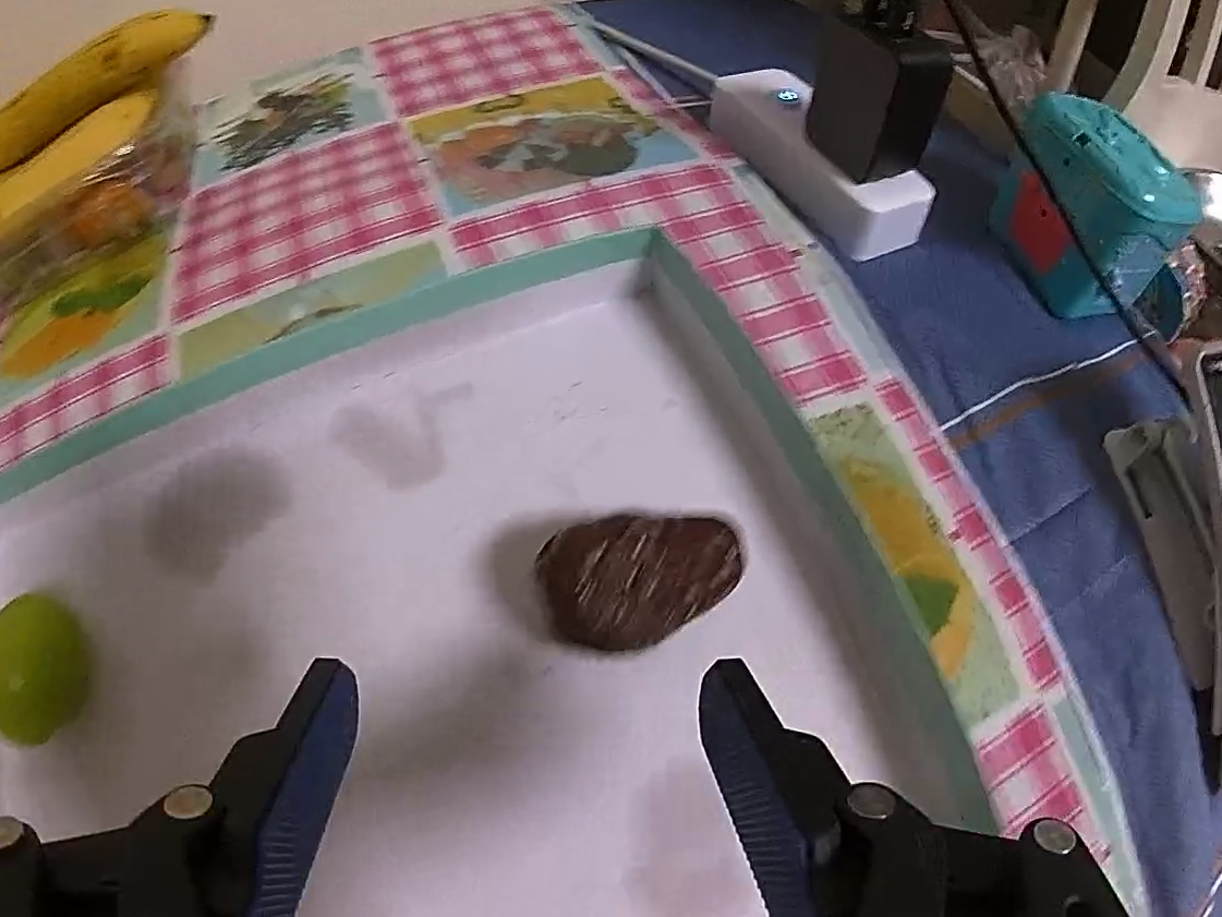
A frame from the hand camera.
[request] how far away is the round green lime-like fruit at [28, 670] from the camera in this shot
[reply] 15.6cm.
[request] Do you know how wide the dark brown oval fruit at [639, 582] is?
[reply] 3.4cm.
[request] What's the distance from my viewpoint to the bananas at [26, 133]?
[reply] 24.8cm.
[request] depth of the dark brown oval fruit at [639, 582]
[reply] 15.7cm.
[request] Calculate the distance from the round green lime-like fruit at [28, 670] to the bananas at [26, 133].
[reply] 29.3cm.
